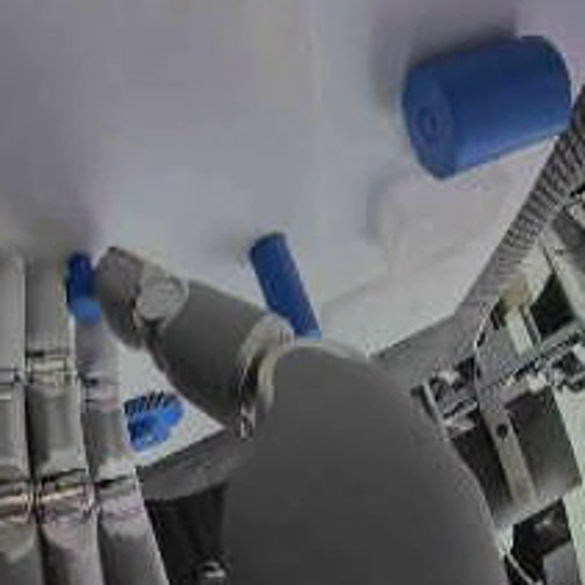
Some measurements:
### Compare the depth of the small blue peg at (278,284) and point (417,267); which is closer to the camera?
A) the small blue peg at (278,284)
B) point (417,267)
A) the small blue peg at (278,284)

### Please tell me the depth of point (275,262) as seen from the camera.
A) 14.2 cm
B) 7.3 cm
A) 14.2 cm

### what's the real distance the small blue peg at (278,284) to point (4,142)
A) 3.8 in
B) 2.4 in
A) 3.8 in

